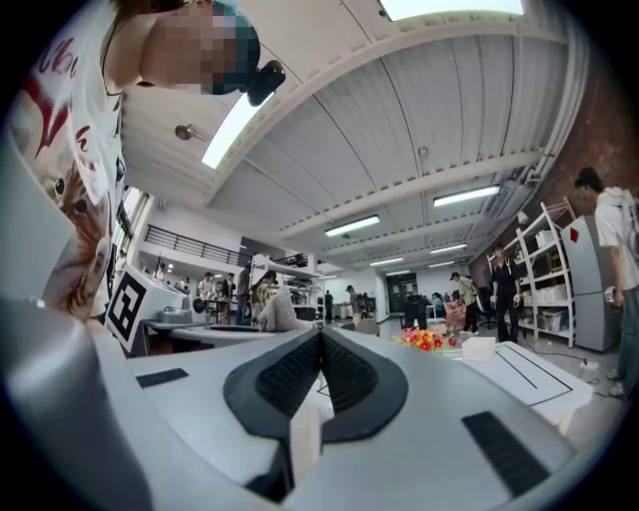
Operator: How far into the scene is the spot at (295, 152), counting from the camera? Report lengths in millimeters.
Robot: 1805 millimeters.
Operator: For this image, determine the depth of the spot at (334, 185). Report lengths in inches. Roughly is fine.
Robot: 96 inches.
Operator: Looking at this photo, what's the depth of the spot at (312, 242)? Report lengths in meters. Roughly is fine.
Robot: 4.68 meters.
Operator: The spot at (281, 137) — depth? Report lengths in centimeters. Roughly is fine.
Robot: 157 centimeters.
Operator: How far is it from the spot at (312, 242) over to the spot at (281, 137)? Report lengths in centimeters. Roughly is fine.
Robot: 330 centimeters.
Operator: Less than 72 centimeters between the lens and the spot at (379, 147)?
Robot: No.
